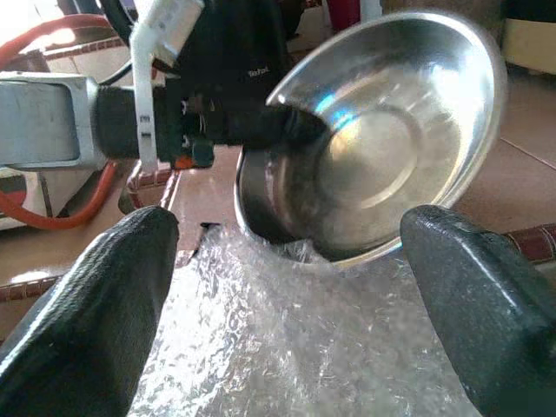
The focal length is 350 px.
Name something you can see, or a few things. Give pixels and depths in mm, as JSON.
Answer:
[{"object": "bowl", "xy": [382, 148], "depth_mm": 216}]

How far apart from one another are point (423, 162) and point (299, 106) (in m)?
0.108

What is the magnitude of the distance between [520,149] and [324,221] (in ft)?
0.609

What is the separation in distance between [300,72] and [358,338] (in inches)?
7.68

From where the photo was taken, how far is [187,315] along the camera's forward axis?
0.162 metres

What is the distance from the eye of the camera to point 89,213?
1.730 ft

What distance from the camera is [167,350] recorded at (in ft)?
0.490

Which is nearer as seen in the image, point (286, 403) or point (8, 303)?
point (286, 403)

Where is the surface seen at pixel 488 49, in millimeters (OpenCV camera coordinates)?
(97, -69, 154)

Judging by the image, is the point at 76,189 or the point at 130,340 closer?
the point at 130,340

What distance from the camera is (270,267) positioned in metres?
0.171

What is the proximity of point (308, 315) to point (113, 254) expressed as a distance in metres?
0.091

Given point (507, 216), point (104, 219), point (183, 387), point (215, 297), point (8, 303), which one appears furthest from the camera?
point (104, 219)

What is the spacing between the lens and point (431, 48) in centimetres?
19.2

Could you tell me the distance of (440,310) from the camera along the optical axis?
0.258 feet

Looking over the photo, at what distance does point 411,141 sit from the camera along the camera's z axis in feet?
0.683

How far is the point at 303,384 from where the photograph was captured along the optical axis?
0.382ft

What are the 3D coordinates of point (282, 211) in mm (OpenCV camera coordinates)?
(6, 7, 242)
